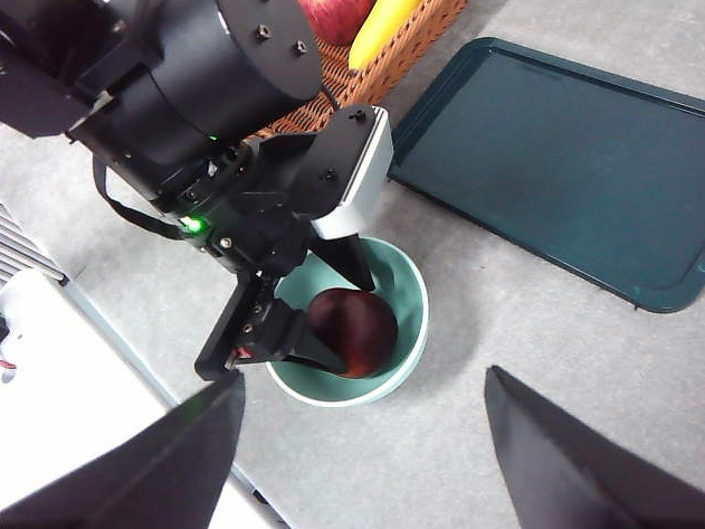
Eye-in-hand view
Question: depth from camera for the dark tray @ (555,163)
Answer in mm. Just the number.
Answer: 387

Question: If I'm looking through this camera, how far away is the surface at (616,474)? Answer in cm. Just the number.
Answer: 7.4

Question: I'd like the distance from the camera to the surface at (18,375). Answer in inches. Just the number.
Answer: 19.3

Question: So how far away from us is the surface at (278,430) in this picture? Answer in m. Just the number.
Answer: 0.375

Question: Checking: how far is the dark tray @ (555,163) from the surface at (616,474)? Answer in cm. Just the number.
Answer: 35.2

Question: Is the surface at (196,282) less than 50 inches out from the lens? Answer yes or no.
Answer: Yes

